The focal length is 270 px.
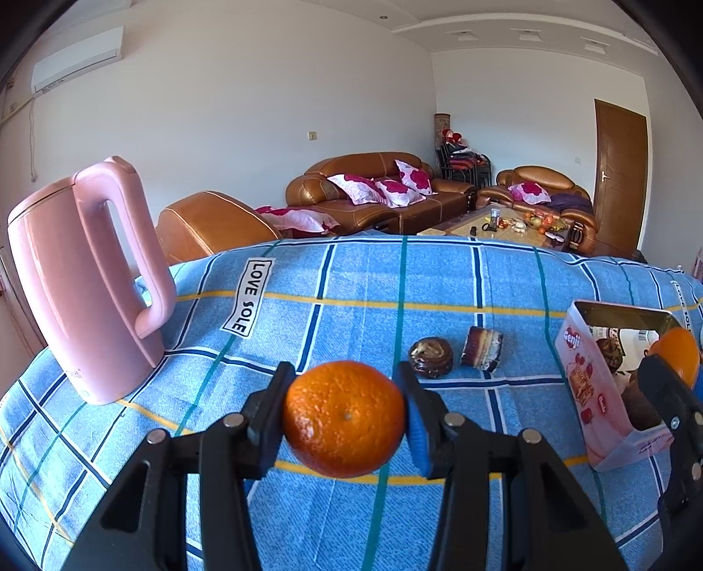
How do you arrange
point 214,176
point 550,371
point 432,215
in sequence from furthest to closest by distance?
point 432,215
point 214,176
point 550,371

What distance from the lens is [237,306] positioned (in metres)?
0.276

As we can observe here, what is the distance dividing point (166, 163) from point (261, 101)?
984 millimetres

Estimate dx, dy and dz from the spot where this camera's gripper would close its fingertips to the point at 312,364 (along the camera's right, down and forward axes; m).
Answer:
(-0.026, 0.020, 0.095)

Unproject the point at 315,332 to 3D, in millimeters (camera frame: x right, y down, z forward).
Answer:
(-26, 30, 246)

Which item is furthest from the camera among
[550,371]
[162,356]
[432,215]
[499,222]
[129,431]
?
[432,215]

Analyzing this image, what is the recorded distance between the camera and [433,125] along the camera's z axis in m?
3.437

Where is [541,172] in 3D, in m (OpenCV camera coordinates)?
(2.628, -1.694, 2.547)

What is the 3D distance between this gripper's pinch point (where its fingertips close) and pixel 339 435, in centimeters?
5.3

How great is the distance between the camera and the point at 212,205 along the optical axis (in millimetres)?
961

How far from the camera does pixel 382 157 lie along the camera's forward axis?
2.684m

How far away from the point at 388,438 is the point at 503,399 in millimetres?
141

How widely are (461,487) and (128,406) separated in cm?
27.3

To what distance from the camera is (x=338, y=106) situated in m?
2.326

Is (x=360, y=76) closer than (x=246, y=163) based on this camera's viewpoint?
No

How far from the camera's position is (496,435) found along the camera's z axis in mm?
69

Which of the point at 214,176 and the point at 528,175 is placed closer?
the point at 214,176

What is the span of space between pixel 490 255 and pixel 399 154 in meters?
3.159

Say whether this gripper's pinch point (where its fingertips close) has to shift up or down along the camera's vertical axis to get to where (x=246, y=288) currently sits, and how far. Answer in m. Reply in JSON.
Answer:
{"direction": "up", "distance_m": 0.048}

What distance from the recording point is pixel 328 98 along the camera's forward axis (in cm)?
220.5

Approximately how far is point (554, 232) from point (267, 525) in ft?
6.742

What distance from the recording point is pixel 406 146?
3.166 meters

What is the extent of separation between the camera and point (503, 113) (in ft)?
8.918

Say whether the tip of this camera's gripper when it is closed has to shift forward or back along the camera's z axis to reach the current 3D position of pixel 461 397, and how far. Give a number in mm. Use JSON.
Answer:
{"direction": "forward", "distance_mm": 48}

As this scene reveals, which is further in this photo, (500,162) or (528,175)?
(500,162)

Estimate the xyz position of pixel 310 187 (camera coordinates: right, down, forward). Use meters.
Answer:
(-0.283, -0.977, 2.170)

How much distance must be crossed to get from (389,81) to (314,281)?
3.709m
